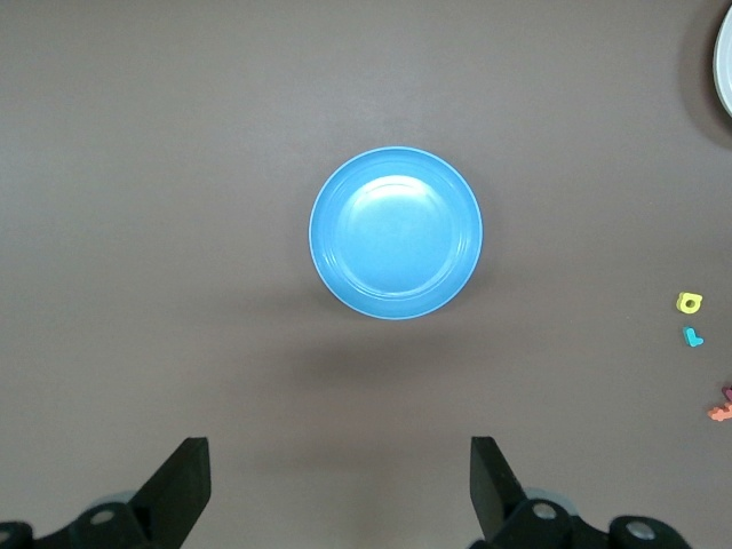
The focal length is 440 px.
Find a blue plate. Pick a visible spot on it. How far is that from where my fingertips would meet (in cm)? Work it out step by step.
Where the fingertips would meet: at (341, 447), depth ~ 16.4 cm
Blue plate: at (395, 220), depth ~ 52.2 cm
Ahead = object depth - fingertip depth = 52.2 - 16.4 = 35.8 cm
Right of the fingertips ~ 4.0 cm
Down from the fingertips ~ -13.2 cm
Distance = sqrt(ahead**2 + right**2 + down**2) = sqrt(35.8**2 + 4.0**2 + (-13.2)**2) = 38.4 cm
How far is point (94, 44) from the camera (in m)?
0.493
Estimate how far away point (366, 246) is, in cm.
52.7
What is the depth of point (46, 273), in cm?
53.9
